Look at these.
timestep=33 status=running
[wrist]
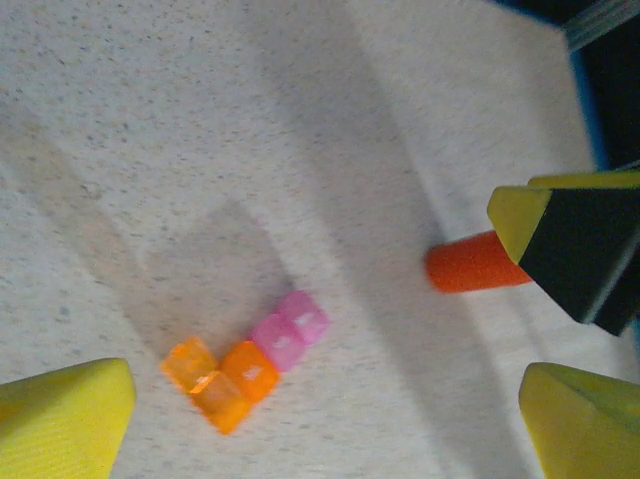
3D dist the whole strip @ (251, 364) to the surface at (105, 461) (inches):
7.8
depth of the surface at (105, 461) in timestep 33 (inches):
3.4
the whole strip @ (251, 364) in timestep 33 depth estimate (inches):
11.0
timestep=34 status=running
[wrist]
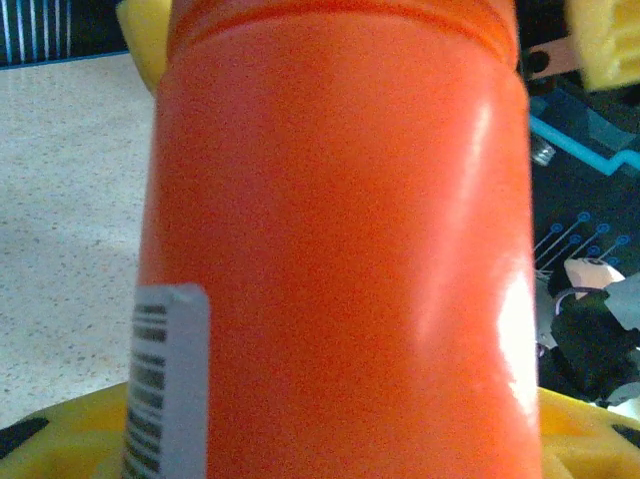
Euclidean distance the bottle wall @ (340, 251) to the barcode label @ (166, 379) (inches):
1.1
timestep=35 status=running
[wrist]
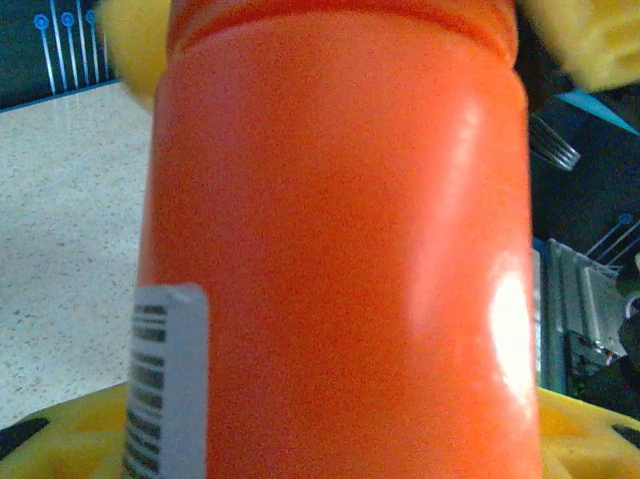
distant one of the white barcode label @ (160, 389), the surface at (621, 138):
surface at (621, 138)
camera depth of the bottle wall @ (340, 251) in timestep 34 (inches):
1.8
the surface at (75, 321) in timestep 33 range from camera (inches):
10.1
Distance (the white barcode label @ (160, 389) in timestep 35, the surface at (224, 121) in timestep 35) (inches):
1.4
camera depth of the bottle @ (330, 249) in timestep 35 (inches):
1.8
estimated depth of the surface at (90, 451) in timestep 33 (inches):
3.1
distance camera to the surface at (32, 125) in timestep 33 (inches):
10.5
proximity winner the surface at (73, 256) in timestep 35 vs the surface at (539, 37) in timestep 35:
surface at (539, 37) in timestep 35
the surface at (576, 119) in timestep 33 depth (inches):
24.3
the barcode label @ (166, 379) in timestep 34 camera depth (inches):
1.9
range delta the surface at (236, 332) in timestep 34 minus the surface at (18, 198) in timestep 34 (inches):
-12.4
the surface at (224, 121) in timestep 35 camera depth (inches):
2.0
